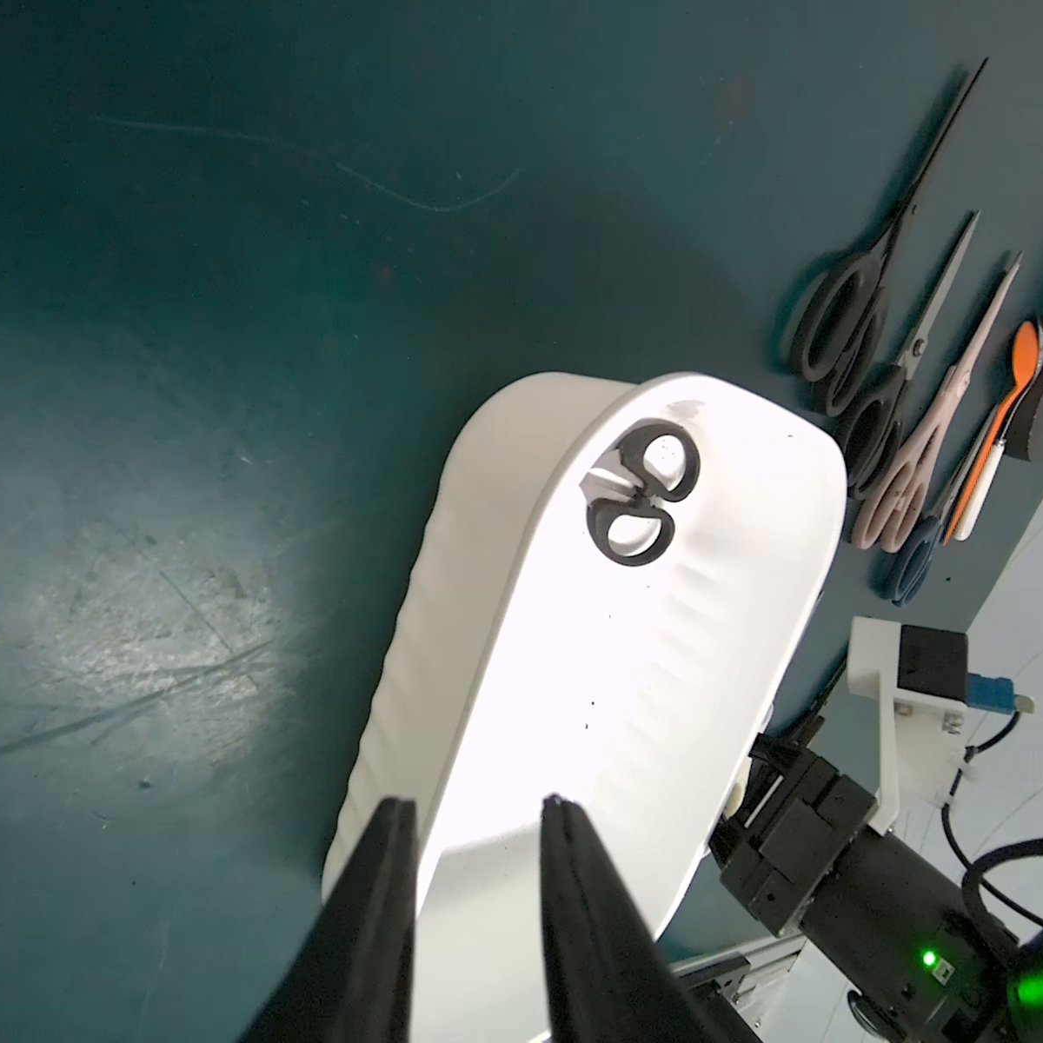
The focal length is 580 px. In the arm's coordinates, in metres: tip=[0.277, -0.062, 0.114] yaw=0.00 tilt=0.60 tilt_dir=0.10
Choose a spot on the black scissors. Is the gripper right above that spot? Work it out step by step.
Black scissors: at (835, 338)
Going straight down, the gripper lands at: (288, 563)
Offset right in the picture ≈ 0.267 m
Offset up in the picture ≈ 0.039 m
Picture right, in the arm's axes = (cos(yaw), sin(yaw)) = (cos(0.00), sin(0.00)) = (1.000, 0.000)
Picture up, in the arm's axes = (-sin(yaw), cos(yaw)) = (0.000, 1.000)
Move = offset right * picture right + offset up * picture up = 0.267 * (1.000, 0.000) + 0.039 * (0.000, 1.000) = (0.267, 0.039) m
Goal = tip + move = (0.277, -0.062) + (0.267, 0.039) = (0.544, -0.023) m
Distance to move = sqrt(0.267^2 + 0.039^2) = 0.270 m
Lined up (within 0.02 m)? 0.270 >= 0.02, so no
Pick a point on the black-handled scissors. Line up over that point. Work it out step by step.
Black-handled scissors: at (870, 425)
Going straight down, the gripper lands at: (288, 563)
Offset right in the picture ≈ 0.336 m
Offset up in the picture ≈ -0.014 m, ignoring height (the point only appears above the landing spot because of the viewpoint)
Picture right, in the arm's axes = (cos(yaw), sin(yaw)) = (cos(0.00), sin(0.00)) = (1.000, 0.000)
Picture up, in the arm's axes = (-sin(yaw), cos(yaw)) = (0.000, 1.000)
Move = offset right * picture right + offset up * picture up = 0.336 * (1.000, 0.000) + (-0.014) * (0.000, 1.000) = (0.336, -0.014) m
Goal = tip + move = (0.277, -0.062) + (0.336, -0.014) = (0.613, -0.076) m
Distance to move = sqrt(0.336^2 + (-0.014)^2) = 0.336 m
Lined up to begin with (within 0.02 m)? 0.336 >= 0.02, so no
